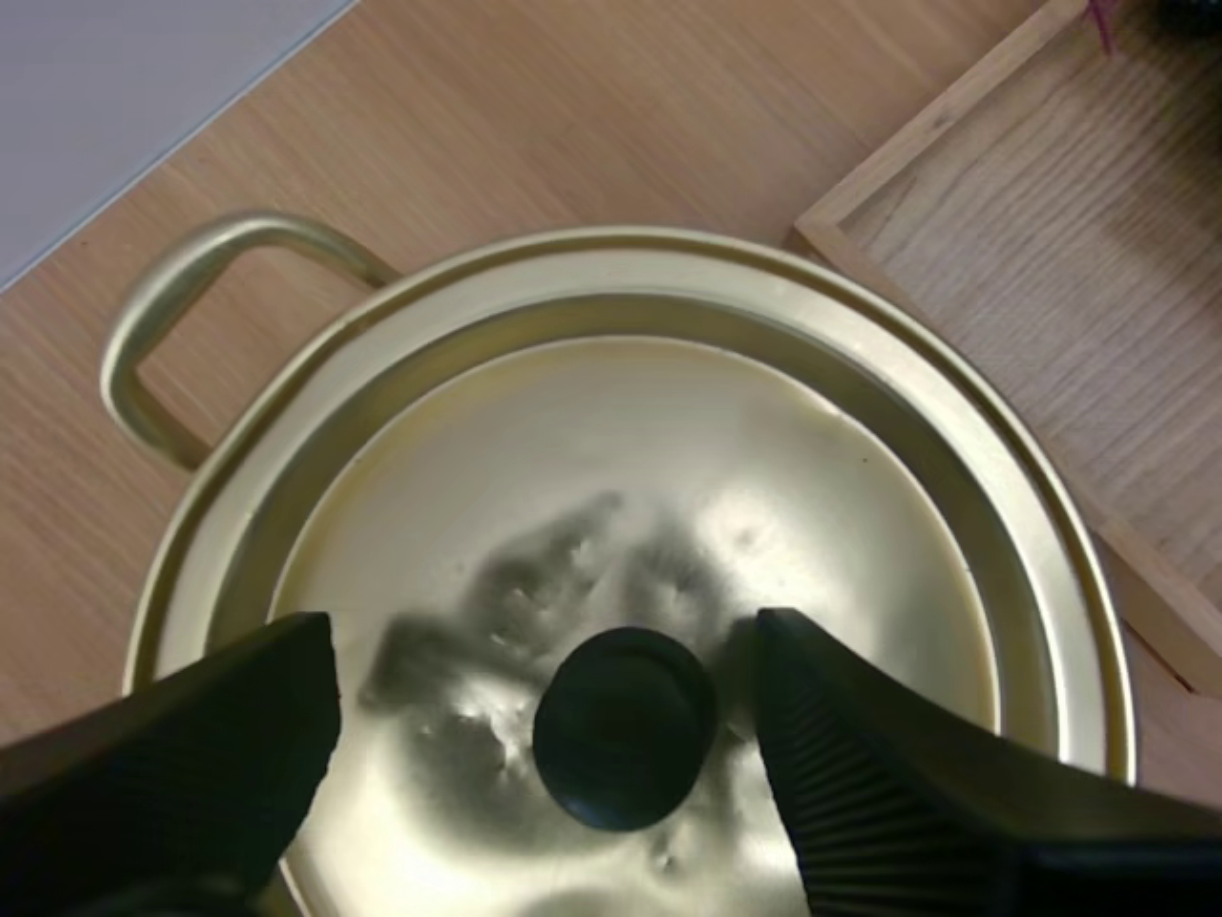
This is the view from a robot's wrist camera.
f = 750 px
(1) Could a parallel gripper set to 40 millimetres close around the black knob located at (627, 726)? Yes or no?
Solution: Yes.
(2) If I'm looking through this camera, how far away is the loop handle located at (161, 298)? A rough figure will do.
Solution: 121 millimetres.
(3) How far does the black knob located at (627, 726) lie from the point of view of this shot? A rough figure will do.
Solution: 100 millimetres.
